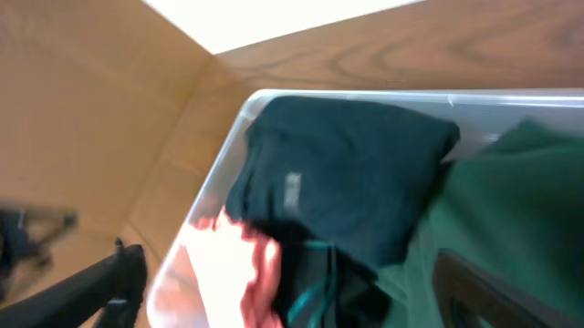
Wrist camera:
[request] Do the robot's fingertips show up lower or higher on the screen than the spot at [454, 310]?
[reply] Higher
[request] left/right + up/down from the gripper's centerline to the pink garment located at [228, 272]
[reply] Left by 5.2 cm, down by 11.7 cm
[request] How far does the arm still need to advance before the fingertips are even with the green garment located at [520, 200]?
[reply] Around 5.5 cm
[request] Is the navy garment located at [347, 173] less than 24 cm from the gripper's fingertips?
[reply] Yes
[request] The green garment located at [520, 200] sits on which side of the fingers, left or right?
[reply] Right
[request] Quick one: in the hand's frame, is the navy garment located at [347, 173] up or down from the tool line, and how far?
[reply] Down by 2.2 cm
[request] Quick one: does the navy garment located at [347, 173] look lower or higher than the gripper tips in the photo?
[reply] Higher
